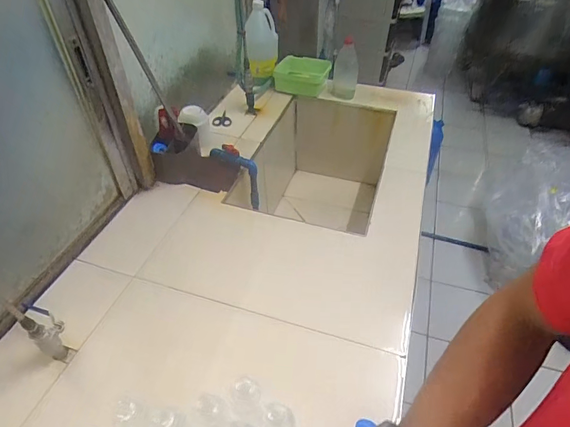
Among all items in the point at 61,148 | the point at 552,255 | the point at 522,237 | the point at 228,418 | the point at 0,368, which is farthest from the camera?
the point at 522,237

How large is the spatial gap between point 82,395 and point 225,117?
0.975 metres

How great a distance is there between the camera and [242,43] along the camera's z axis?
1353 mm

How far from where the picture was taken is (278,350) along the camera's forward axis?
0.788 metres

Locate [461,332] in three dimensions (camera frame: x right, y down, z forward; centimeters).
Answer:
(19.4, 13.0, 43.1)

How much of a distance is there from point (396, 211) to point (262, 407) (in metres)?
0.853

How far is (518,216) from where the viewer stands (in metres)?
1.546

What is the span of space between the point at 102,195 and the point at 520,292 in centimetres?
95.3

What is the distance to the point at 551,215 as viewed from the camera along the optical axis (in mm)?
1538

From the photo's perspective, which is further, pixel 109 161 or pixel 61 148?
pixel 109 161

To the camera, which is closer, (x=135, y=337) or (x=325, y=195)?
(x=135, y=337)

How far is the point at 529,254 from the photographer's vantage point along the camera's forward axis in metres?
1.513

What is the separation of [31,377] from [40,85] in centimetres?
58.4

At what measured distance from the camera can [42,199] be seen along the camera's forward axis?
873mm

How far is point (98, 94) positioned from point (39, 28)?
16.5 cm

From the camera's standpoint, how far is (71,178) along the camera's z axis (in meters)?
0.915

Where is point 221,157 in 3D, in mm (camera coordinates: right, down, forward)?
(-190, -165, 1166)

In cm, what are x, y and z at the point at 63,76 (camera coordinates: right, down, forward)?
(-46.7, -29.0, 82.9)

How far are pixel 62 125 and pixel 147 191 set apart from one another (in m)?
0.307

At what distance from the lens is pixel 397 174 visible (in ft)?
4.032

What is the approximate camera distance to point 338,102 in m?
1.545

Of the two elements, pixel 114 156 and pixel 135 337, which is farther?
pixel 114 156

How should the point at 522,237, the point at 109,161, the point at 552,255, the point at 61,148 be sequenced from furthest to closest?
1. the point at 522,237
2. the point at 109,161
3. the point at 61,148
4. the point at 552,255
